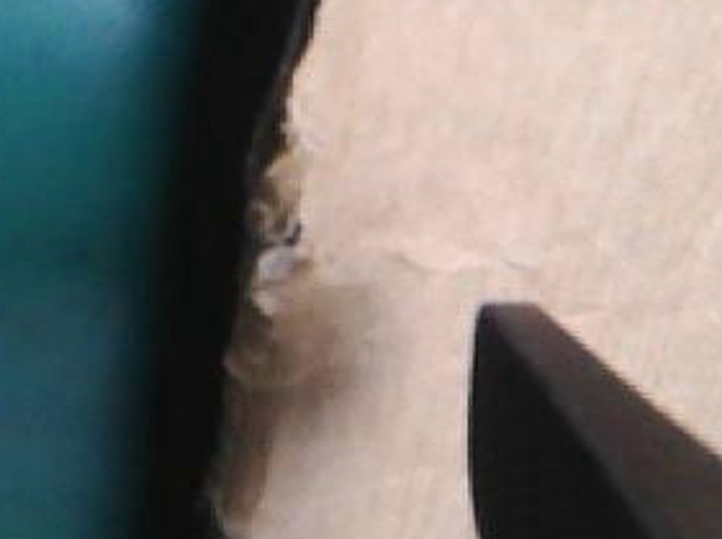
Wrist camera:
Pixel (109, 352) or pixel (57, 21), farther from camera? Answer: pixel (109, 352)
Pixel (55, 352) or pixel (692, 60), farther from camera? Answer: pixel (692, 60)
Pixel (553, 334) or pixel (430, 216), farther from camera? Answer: pixel (430, 216)
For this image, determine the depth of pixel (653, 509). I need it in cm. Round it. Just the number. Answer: 9
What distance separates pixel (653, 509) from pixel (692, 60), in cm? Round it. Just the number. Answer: 9
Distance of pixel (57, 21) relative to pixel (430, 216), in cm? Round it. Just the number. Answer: 6
